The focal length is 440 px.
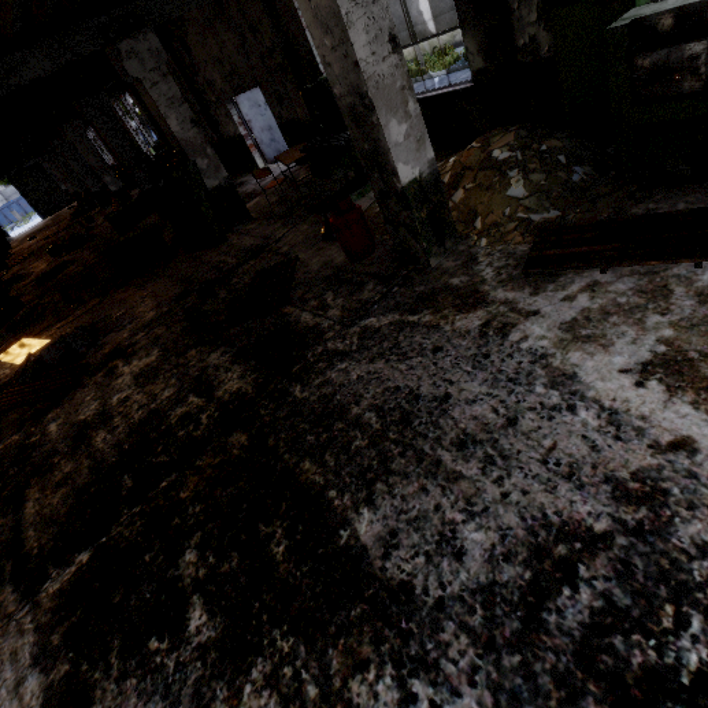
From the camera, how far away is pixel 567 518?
8.41 feet

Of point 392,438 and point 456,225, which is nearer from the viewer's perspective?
point 392,438

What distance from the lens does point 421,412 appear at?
3574 millimetres

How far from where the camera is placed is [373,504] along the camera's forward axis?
10.3ft

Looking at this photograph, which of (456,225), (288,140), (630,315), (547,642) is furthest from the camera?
(288,140)

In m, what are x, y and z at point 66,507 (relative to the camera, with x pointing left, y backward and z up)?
(2.97, -4.55, -1.56)

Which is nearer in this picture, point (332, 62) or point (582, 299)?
point (582, 299)

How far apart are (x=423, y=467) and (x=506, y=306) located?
182 centimetres

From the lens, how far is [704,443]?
8.42 feet

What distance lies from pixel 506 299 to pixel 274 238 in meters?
5.30

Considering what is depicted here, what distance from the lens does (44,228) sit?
30118 millimetres

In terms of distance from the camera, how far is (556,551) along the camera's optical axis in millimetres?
2466

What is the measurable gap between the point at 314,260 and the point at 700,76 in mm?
4786

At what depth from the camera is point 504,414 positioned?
10.7ft

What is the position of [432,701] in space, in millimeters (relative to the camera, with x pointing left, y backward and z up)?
(-373, -2210, -1663)

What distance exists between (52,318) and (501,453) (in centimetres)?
1128

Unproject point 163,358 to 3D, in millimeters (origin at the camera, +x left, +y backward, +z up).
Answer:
(2750, -6280, -40)

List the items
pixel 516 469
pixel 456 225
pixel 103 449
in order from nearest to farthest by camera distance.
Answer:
1. pixel 516 469
2. pixel 103 449
3. pixel 456 225

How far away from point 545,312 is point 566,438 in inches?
52.5

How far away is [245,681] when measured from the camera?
2.62 metres

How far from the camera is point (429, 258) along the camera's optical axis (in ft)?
16.7

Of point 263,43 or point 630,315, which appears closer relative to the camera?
point 630,315

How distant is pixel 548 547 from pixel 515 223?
369 centimetres
